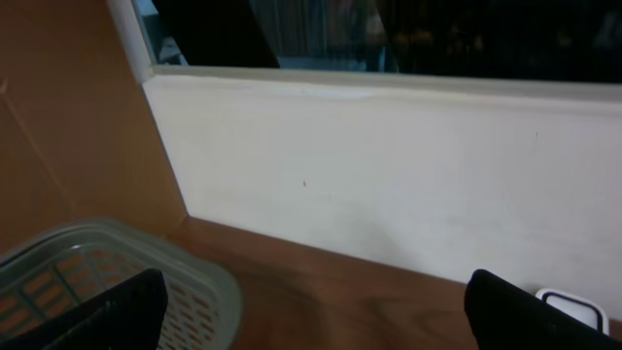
**Can you see whether the point at column 206, row 266 or the point at column 496, row 152 is farther from the camera?**
The point at column 496, row 152

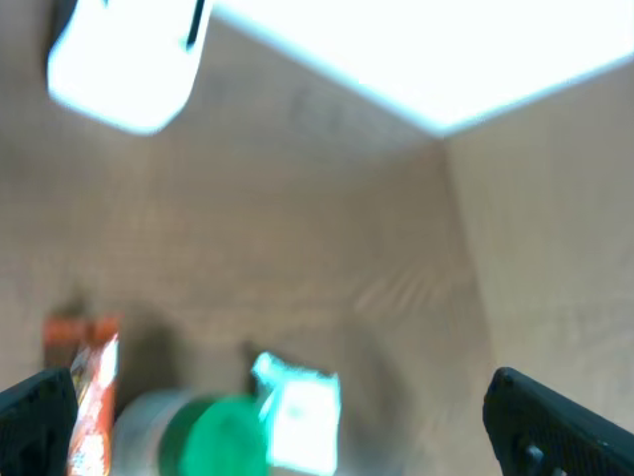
**Can you see whether the point at column 13, row 255 or the point at column 519, row 21 is farther from the camera?**
The point at column 519, row 21

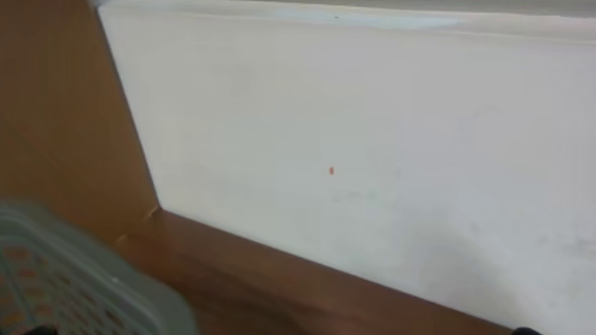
**Can you see whether the point at column 514, row 310 or the point at column 589, row 111 is farther from the camera?**
The point at column 514, row 310

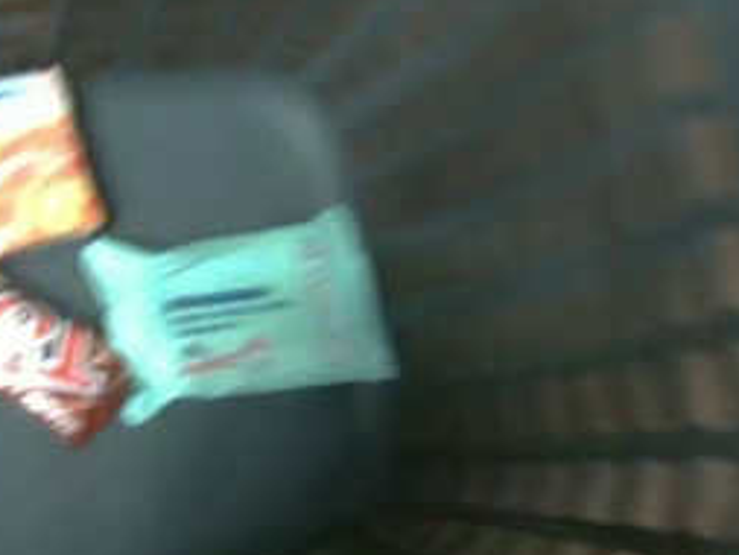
**Can you see whether the point at column 319, row 179 or the point at column 620, row 153 is farther from the camera?**
The point at column 319, row 179

